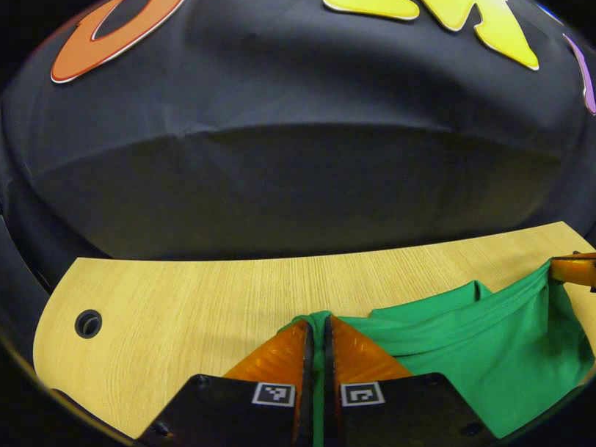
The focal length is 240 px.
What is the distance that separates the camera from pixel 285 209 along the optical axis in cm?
26.4

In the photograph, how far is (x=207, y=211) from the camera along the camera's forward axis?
25.9 cm

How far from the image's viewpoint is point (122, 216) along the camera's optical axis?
25.2 cm

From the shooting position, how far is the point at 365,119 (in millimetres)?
207

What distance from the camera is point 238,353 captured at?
7.00 inches

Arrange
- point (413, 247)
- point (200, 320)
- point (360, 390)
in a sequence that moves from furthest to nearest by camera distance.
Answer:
point (413, 247) → point (200, 320) → point (360, 390)

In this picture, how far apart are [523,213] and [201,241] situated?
54.5 centimetres

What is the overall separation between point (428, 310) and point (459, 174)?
194 mm

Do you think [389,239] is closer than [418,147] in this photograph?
No

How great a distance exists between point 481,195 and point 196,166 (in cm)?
37.5

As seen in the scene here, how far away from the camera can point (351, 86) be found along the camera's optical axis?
0.187 m

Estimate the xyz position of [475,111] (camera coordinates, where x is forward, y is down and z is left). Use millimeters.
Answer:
(187, -155, -206)

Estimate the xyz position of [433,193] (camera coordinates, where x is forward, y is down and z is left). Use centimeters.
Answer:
(25.9, -4.4, -17.0)

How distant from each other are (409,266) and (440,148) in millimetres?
169

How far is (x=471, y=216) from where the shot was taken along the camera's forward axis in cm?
28.4

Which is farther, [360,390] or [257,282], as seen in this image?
[257,282]

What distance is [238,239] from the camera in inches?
11.23
